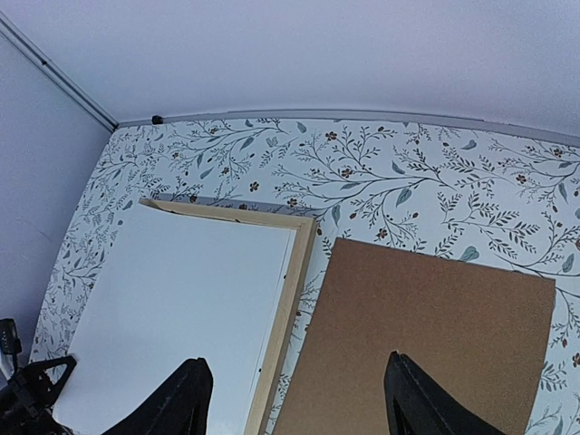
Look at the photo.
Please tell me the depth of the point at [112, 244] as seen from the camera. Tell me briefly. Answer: Around 548mm.
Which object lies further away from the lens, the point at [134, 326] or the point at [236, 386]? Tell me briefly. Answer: The point at [134, 326], I'd say.
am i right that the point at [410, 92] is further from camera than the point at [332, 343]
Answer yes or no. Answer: yes
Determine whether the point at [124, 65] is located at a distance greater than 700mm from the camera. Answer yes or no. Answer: no
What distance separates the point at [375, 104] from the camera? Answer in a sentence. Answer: I'd estimate 466mm.
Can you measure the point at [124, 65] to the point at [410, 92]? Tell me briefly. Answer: Straight line: 546mm.
